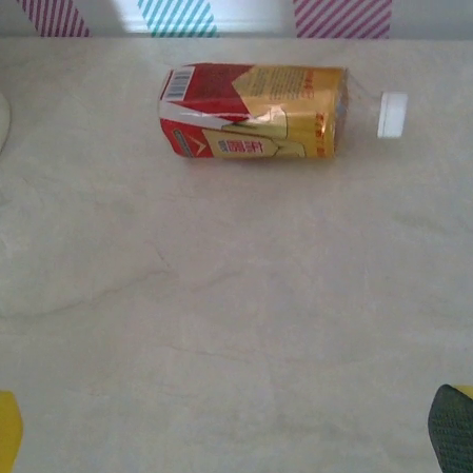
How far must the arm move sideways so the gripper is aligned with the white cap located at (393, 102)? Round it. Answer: Right: 5 inches.
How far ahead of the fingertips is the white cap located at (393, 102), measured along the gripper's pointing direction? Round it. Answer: 9 inches.
